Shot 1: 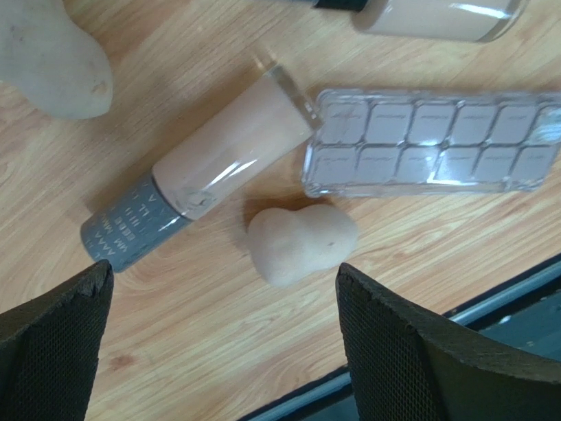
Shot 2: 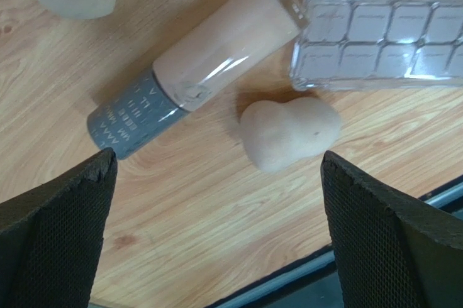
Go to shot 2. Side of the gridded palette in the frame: right.
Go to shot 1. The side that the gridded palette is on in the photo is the right.
